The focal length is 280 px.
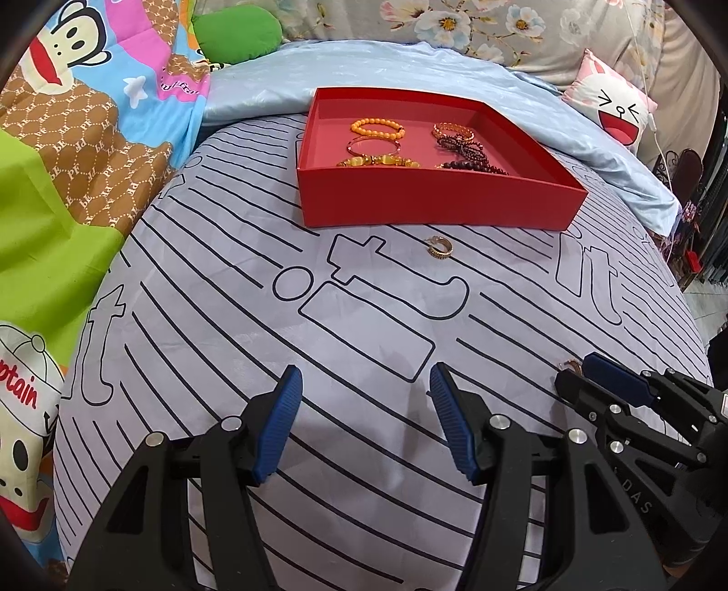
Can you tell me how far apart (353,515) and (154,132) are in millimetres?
459

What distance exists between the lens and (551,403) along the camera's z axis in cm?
12.9

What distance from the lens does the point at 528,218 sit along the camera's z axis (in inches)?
7.90

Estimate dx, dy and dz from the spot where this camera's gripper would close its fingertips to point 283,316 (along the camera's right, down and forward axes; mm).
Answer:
(-46, -23, 24)

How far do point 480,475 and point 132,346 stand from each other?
7.74 inches

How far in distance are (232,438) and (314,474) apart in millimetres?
60

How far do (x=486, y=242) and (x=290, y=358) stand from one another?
16.1cm

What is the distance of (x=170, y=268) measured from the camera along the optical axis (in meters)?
0.17

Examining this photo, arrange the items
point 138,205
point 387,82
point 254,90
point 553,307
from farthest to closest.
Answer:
point 387,82 > point 254,90 > point 138,205 > point 553,307

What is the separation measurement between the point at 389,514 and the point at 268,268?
0.16 m

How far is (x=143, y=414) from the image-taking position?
0.11 meters

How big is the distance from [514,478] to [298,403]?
8.9 cm

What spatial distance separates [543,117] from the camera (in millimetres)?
392

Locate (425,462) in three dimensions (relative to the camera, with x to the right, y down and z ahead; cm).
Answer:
(2.9, 7.9, 11.4)

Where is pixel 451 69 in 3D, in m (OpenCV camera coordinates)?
(0.246, -0.636, 0.568)

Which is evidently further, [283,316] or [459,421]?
[283,316]

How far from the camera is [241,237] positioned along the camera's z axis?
7.45 inches

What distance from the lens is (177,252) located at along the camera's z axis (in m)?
0.18

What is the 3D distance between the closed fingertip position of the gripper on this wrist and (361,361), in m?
0.01

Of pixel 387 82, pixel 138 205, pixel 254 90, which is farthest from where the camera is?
pixel 387 82

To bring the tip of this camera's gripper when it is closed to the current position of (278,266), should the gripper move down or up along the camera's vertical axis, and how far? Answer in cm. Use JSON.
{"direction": "up", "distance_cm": 5.4}

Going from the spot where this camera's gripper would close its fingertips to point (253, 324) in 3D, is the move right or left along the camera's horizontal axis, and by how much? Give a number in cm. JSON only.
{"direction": "left", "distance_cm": 6.3}

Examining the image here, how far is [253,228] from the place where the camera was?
0.641 feet

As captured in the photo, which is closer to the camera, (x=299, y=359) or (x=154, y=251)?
(x=299, y=359)

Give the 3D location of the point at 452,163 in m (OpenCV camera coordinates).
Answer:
(0.087, -0.131, 0.245)

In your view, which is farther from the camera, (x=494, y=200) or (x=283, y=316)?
(x=494, y=200)

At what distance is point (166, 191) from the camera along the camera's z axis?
0.23 metres
